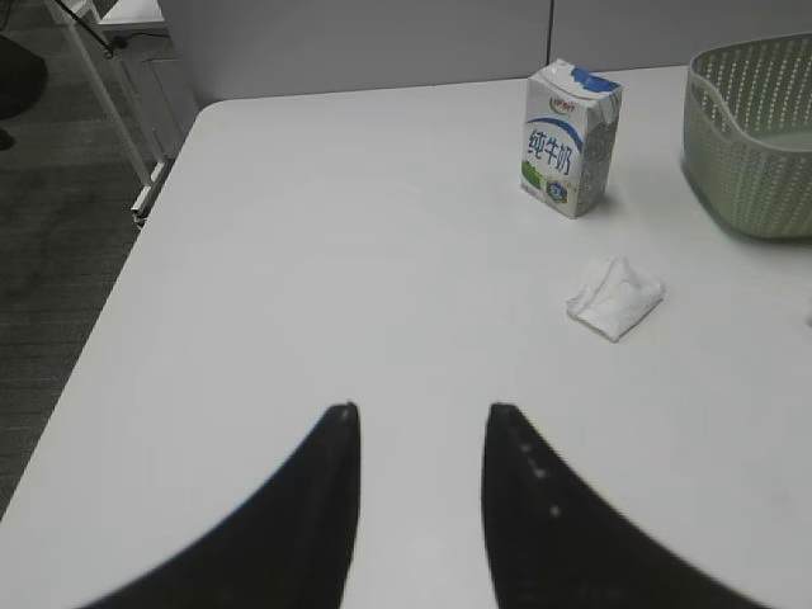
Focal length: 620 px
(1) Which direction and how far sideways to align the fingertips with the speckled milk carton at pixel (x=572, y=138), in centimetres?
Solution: Right: 11.2 cm
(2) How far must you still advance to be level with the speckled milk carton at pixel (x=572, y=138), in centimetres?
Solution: Approx. 35.6 cm
